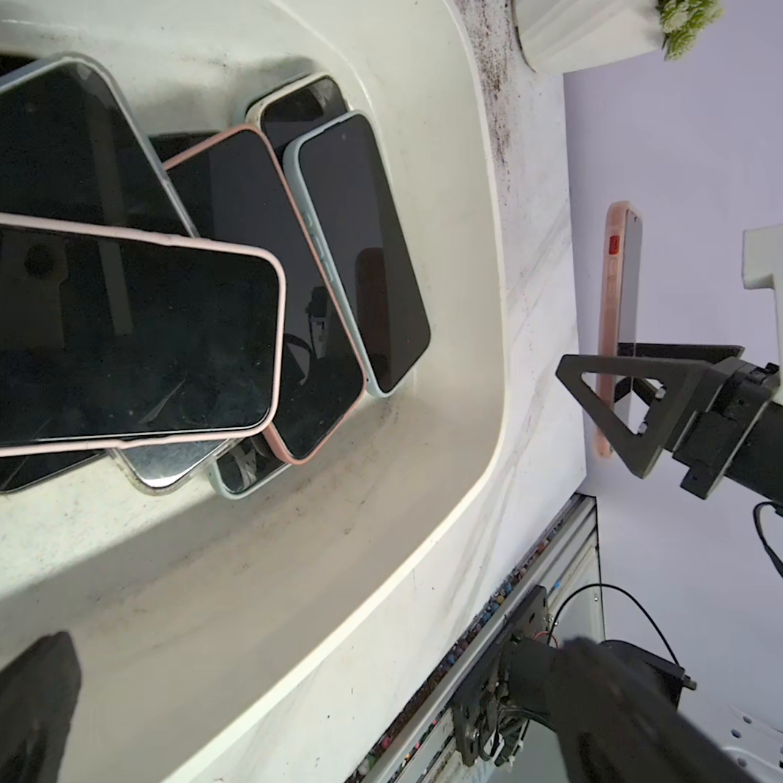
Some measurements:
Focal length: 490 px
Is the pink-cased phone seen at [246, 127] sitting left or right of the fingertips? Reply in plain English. Relative to my fingers, the pink-cased phone seen at [246, 127] is on my left.
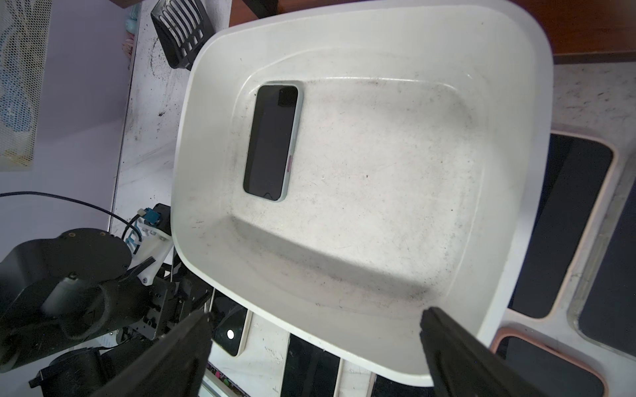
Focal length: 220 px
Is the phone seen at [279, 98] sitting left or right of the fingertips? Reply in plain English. Relative to my fingers, the phone seen at [279, 98] is on my left.
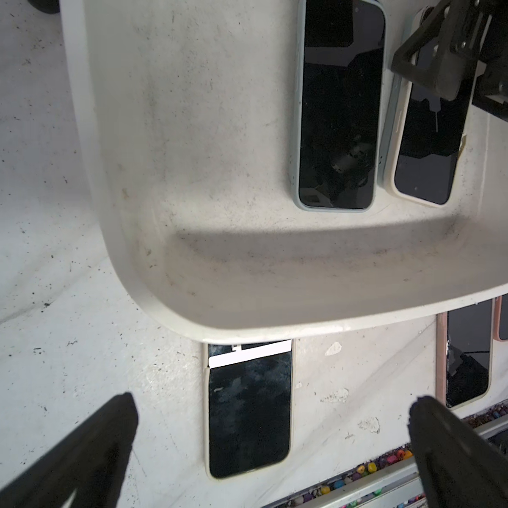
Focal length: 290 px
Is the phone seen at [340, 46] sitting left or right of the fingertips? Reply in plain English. Relative to my fingers, the phone seen at [340, 46] is on my right.
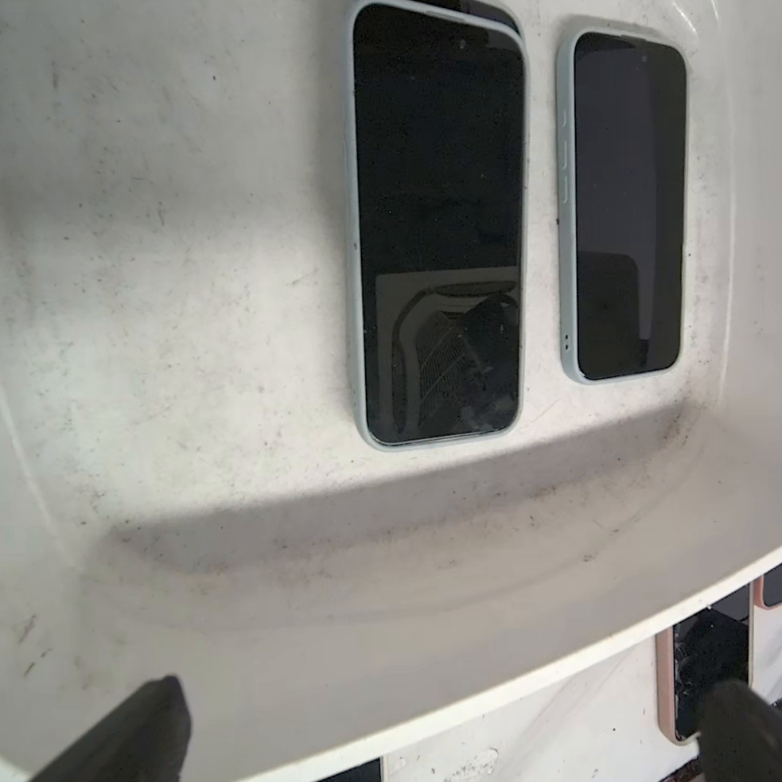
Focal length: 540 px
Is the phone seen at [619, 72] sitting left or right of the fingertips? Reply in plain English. Relative to my fingers, the phone seen at [619, 72] is on my right.
